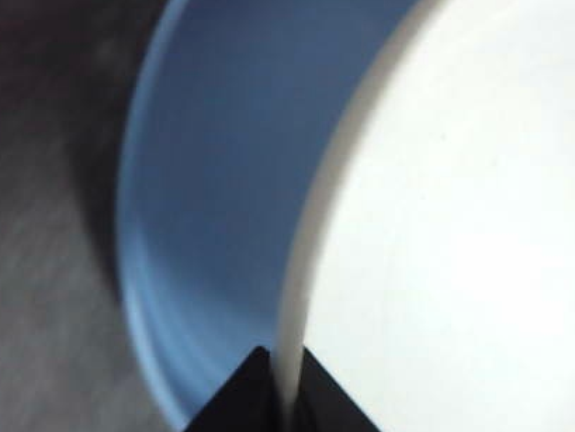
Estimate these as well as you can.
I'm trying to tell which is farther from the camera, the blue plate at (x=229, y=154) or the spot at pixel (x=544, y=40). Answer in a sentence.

It's the blue plate at (x=229, y=154).

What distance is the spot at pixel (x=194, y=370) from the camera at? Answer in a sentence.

The spot at pixel (x=194, y=370) sits about 18.6 centimeters away.

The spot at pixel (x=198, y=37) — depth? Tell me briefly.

16.2 centimeters from the camera.

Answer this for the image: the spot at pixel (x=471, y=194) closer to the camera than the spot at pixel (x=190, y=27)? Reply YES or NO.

YES

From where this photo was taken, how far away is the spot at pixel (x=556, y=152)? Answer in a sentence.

The spot at pixel (x=556, y=152) sits about 15.2 centimeters away.

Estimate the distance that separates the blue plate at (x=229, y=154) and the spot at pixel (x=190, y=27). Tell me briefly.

Just about 3.5 centimeters.

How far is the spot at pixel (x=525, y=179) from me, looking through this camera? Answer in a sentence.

The camera is 14.6 centimeters from the spot at pixel (x=525, y=179).

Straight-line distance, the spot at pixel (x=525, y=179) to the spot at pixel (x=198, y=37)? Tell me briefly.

Around 8.6 centimeters.

